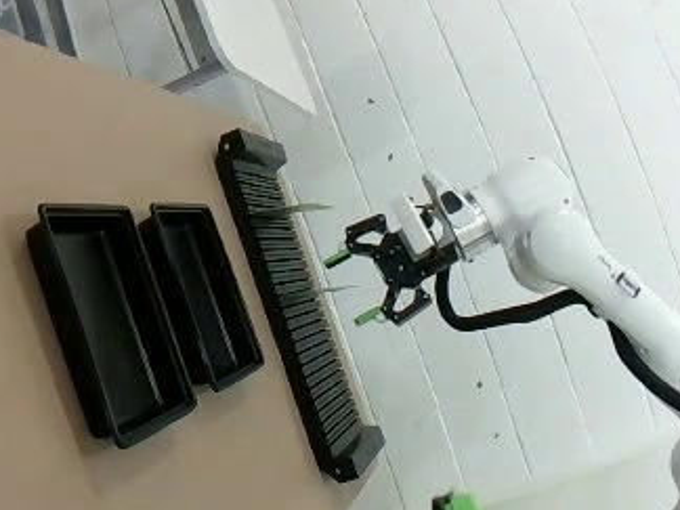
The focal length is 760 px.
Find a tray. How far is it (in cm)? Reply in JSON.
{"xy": [105, 307], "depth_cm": 62.7}
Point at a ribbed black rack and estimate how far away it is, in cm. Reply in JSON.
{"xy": [248, 160], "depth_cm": 101.9}
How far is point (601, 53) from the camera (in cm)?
189.5
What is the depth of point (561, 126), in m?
1.949
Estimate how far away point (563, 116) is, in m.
1.946
